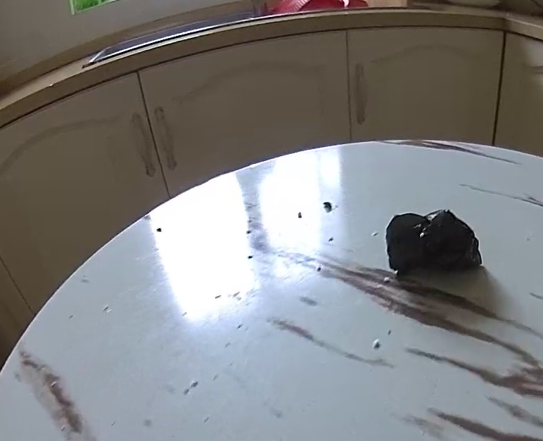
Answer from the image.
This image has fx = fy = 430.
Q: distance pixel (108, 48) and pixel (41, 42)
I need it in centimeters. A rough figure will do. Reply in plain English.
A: Somewhere around 28 centimeters.
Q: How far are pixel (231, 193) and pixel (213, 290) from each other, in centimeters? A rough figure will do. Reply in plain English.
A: Approximately 14 centimeters.
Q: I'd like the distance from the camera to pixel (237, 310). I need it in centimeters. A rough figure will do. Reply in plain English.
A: 28 centimeters.
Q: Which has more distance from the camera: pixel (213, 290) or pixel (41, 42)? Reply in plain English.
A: It would be pixel (41, 42).
